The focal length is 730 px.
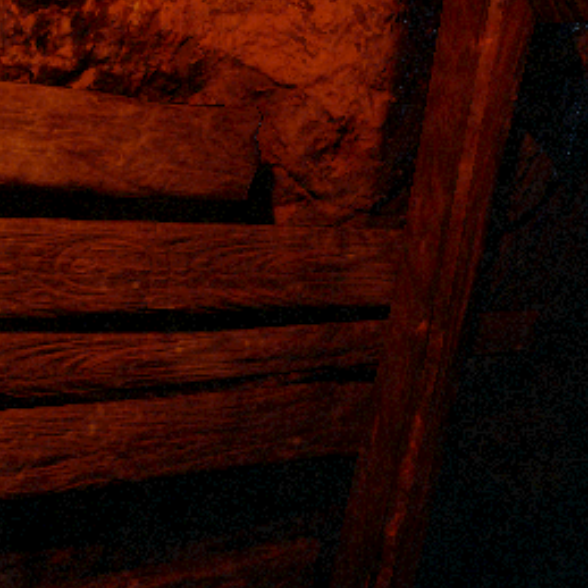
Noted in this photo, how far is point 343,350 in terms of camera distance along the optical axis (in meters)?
2.24

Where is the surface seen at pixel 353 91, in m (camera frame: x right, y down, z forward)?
(0.17, -0.61, 2.18)

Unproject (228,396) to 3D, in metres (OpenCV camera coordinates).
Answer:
(-0.20, 0.28, 2.07)

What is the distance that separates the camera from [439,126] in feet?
6.41

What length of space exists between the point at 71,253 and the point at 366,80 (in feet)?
3.40

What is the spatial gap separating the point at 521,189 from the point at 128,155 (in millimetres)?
1662

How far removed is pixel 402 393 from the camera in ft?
6.91

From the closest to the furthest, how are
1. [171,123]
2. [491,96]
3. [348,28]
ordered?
[171,123] → [491,96] → [348,28]

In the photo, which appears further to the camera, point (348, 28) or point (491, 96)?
point (348, 28)

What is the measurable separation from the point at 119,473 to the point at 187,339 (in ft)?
1.32

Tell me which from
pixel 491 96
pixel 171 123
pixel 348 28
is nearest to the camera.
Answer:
pixel 171 123

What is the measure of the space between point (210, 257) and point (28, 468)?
71 cm

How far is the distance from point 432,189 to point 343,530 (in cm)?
109

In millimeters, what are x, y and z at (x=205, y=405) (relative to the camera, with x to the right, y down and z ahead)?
(-255, 305, 2035)

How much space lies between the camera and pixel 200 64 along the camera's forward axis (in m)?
2.08

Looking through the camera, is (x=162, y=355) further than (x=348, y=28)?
No

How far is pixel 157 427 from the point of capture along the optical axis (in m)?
1.98

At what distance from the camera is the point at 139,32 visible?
1.95 metres

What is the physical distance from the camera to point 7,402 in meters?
2.23

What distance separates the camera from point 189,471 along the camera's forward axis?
207cm

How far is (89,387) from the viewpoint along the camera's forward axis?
185 cm

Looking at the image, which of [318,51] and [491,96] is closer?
[491,96]

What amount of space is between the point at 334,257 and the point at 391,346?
301 mm
